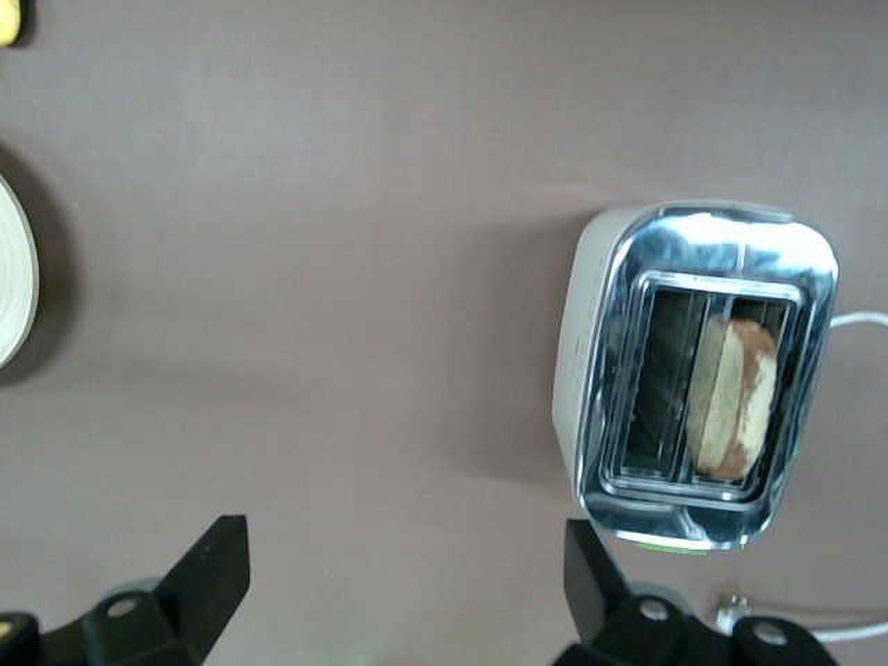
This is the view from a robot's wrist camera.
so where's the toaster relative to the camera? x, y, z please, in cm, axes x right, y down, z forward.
(14.2, -4.3, 35.6)

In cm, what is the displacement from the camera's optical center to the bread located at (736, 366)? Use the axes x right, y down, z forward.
(18.1, 2.0, 33.5)

